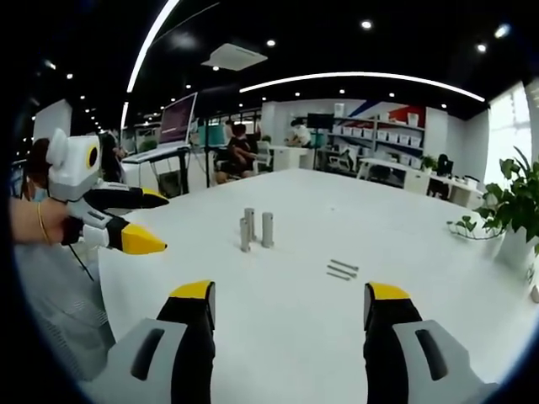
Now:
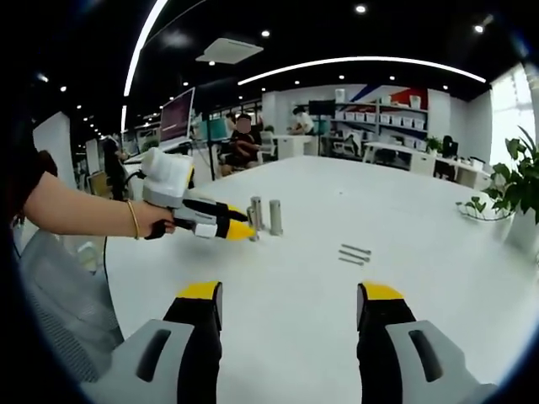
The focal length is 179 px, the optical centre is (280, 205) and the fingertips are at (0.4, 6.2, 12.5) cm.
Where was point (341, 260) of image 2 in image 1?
[330, 275]
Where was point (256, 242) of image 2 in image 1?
[247, 253]
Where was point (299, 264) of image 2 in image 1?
[288, 277]
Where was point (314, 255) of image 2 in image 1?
[303, 269]
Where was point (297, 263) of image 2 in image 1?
[287, 276]
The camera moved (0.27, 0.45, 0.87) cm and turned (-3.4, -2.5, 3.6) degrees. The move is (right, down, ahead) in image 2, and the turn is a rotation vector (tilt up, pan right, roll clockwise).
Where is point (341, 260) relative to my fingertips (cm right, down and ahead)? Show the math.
Match in image 1: (330, 275)
Lens distortion: small
With the camera's turn undone = (330, 275) rotated by (3.4, 2.5, -3.6) degrees = (341, 260)
Shift in x = 341 - 341 = 0 px, too small to triangulate
Depth: about 25.4 cm
Right of the camera: about 9.4 cm
Down from the camera: about 8.3 cm
Offset = (right, down, depth) - fingertips = (9.4, 8.3, 25.4) - (0.4, 6.2, 12.5) = (9.0, 2.1, 12.9) cm
Between the fingers? no
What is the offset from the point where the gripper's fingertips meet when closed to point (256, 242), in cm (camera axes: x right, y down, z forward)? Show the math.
Match in image 1: (247, 253)
Lens distortion: small
With the camera's turn undone = (247, 253) rotated by (3.4, 2.5, -3.6) degrees = (258, 243)
Shift in x = 258 - 256 = 2 px, too small to triangulate
Depth: about 30.6 cm
Right of the camera: about -4.2 cm
Down from the camera: about 6.5 cm
Offset = (right, down, depth) - fingertips = (-4.2, 6.5, 30.6) - (0.4, 6.2, 12.5) = (-4.6, 0.3, 18.1) cm
Between the fingers? no
